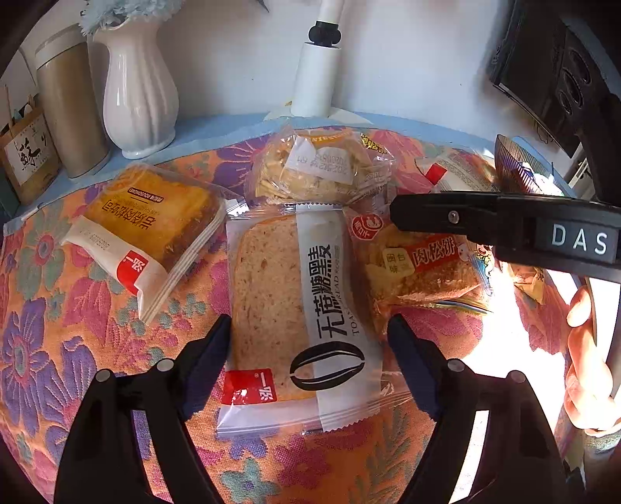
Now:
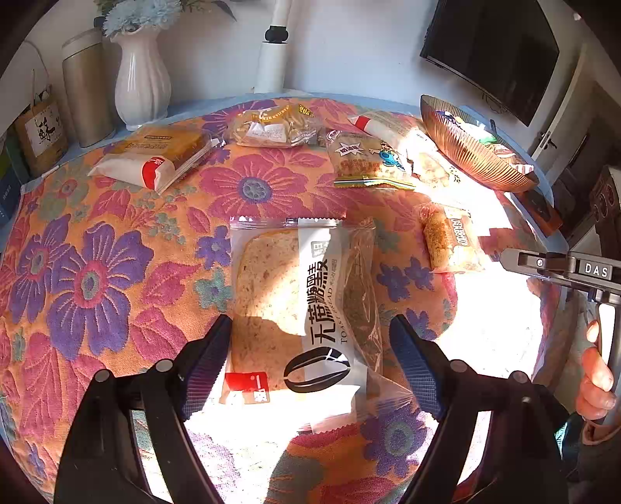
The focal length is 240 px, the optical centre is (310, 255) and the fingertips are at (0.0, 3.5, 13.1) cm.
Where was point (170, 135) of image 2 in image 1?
[162, 193]
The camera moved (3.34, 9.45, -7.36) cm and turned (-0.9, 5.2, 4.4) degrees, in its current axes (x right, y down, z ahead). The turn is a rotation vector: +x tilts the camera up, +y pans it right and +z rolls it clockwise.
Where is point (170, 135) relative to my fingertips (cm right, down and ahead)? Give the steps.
Same point in image 1: (162, 193)
Lens distortion: too large to triangulate
Depth by eye: about 20.5 cm
Right of the camera: about -15.3 cm
Down from the camera: about -13.1 cm
Offset = (right, down, depth) - fingertips = (-15.3, -13.1, 20.5) - (0.0, 3.5, 13.1) = (-15.3, -16.6, 7.4) cm
Between the fingers? no
